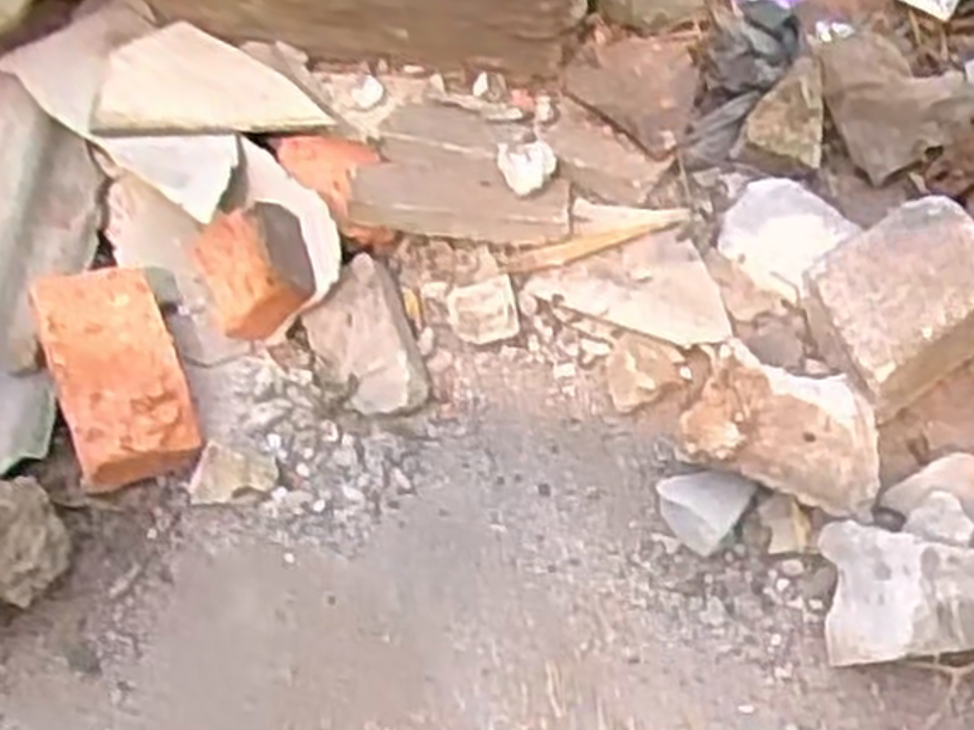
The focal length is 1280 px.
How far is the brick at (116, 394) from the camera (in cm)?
93.1
